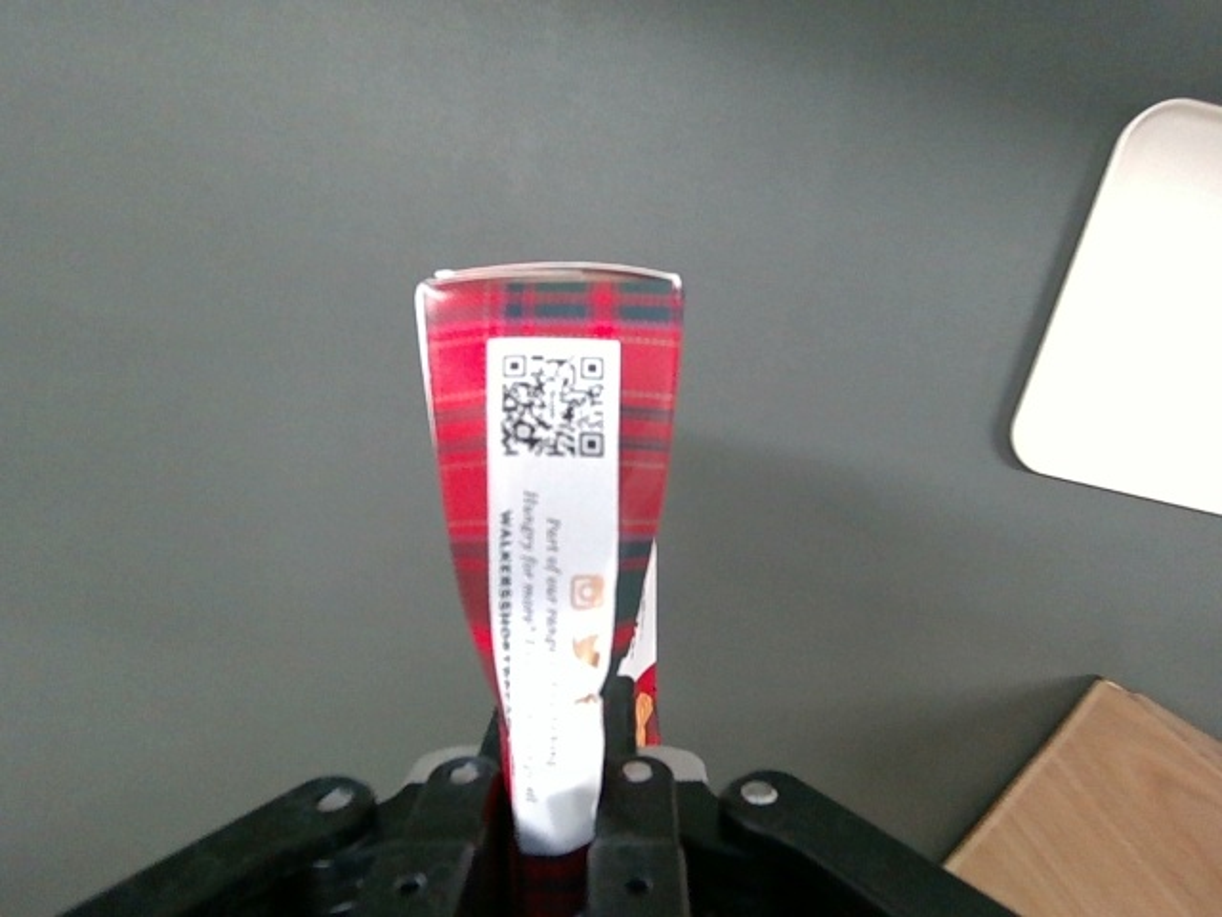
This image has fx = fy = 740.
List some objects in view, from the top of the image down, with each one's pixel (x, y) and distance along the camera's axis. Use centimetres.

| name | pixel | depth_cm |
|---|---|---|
| white tray | [1123, 392] | 54.8 |
| wooden block | [1119, 814] | 52.8 |

